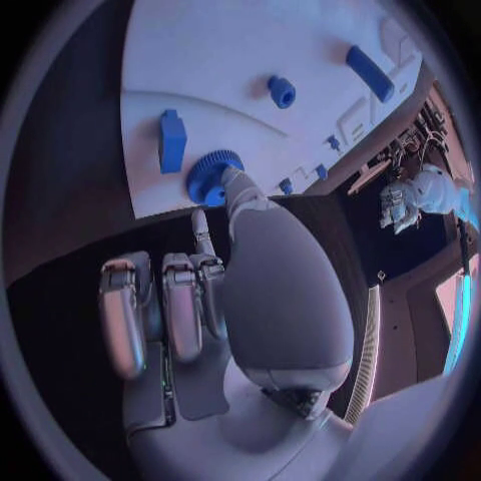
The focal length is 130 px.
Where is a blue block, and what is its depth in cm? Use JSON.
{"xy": [172, 141], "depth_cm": 5.7}
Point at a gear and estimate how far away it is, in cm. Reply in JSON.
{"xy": [207, 175], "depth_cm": 11.5}
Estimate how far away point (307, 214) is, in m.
1.139
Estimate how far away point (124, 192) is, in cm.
9.4
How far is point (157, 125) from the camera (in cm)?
6.4
